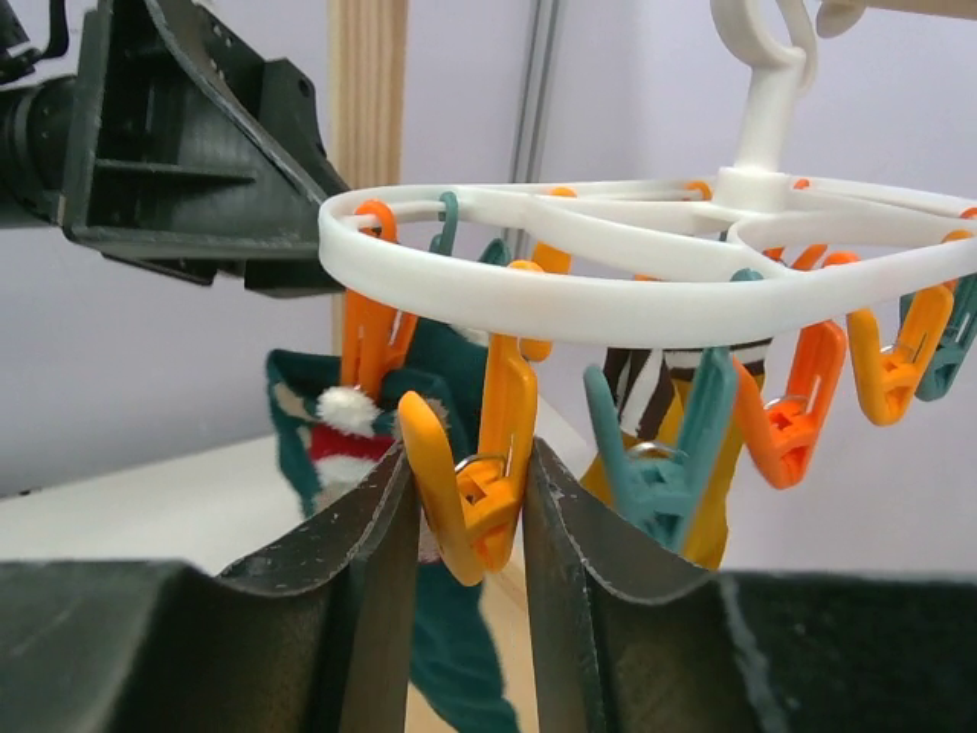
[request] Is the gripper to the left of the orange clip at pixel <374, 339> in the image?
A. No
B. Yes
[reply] A.
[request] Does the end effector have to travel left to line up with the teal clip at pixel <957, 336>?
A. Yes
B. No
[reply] B.
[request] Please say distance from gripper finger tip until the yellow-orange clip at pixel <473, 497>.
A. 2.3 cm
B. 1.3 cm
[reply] A.
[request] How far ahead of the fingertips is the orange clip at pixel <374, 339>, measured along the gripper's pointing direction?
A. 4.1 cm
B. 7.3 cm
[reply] A.
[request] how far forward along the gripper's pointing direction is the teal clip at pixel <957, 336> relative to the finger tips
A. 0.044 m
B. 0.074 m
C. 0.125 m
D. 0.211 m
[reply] B.
